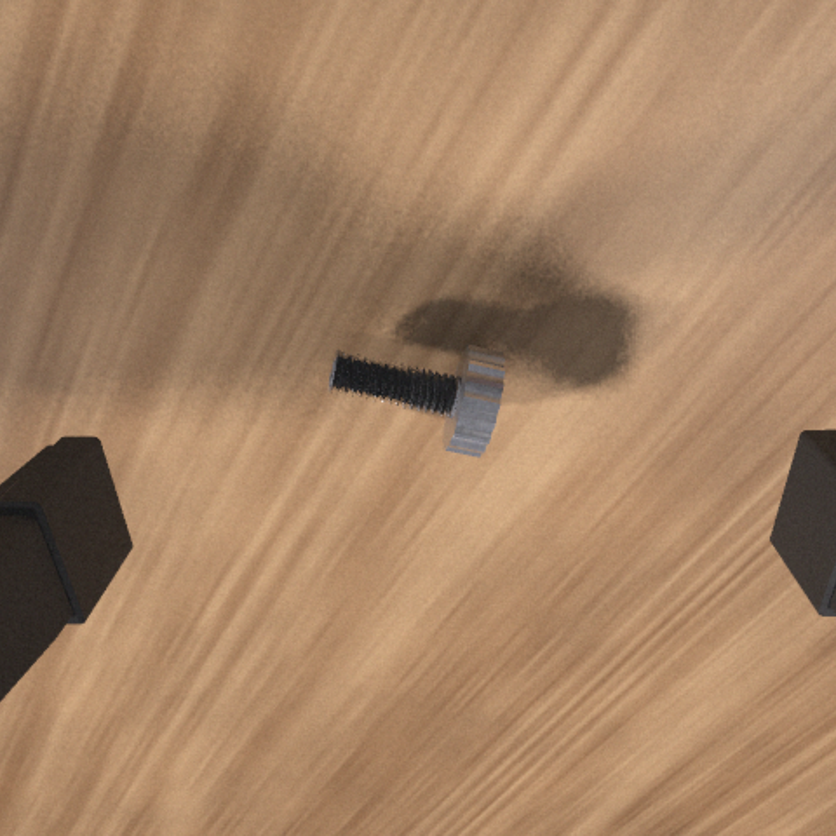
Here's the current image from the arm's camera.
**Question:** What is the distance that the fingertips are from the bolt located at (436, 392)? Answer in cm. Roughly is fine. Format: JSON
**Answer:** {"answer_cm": 3}

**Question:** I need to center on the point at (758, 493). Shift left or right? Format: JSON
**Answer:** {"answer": "right"}

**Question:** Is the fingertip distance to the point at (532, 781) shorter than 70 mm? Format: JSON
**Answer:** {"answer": false}

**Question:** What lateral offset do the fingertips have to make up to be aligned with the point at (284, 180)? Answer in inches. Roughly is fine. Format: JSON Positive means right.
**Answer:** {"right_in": -1}

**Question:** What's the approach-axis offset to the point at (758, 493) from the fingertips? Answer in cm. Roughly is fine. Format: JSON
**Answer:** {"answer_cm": 4}

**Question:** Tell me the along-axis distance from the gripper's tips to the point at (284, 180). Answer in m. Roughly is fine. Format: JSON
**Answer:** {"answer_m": 0.04}

